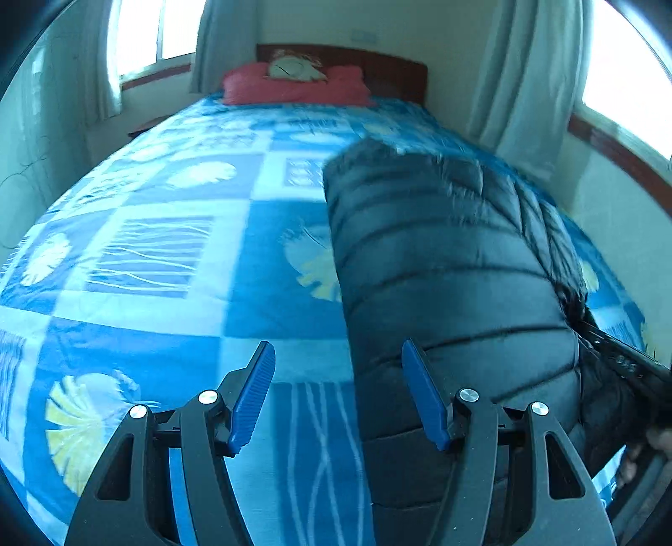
What's the range from the camera to the headboard at (391, 76)? roughly 50.1 in
Length of the straight line joining pixel (253, 329) and the headboard at (391, 76)? roughly 71.2 in
What is the distance between the camera and the bed at (177, 261)? roughly 9.8 in
Give me the depth of pixel (464, 136). roughly 39.0 in
Tell me the distance from the viewpoint to pixel (332, 106). roughly 40.3 in
does pixel (453, 396) sit further than 5 in away from the lens
Reply YES or NO. NO
How much larger is the depth of pixel (436, 95) than that of pixel (246, 159)? roughly 30.5 in
Give me the range from the camera to pixel (476, 261). roughly 6.3 in
